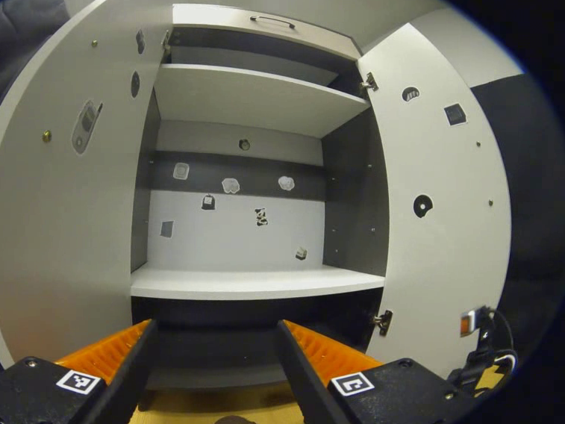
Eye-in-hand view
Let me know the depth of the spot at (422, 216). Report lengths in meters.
0.358
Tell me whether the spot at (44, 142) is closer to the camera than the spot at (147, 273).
Yep.
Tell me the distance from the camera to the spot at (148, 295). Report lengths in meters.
0.264
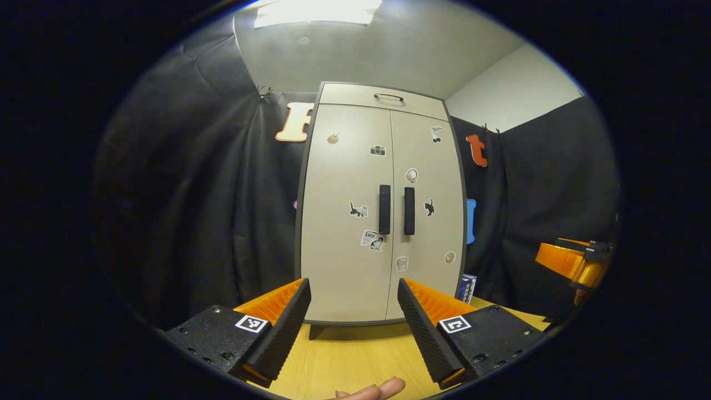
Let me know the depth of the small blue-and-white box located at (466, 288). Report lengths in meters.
0.423
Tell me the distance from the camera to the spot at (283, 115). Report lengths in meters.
0.828
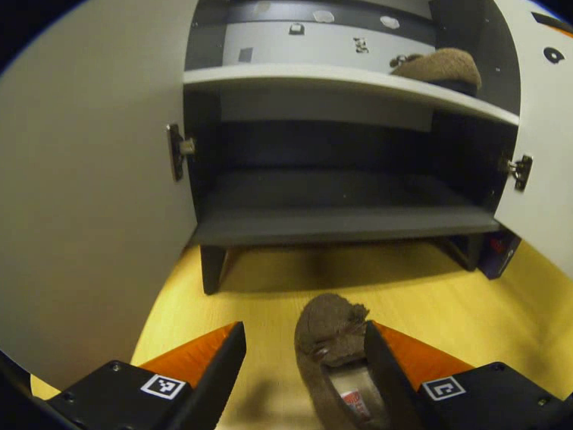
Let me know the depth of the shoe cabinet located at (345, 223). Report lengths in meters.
0.271
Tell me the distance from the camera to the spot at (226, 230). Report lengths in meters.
0.257
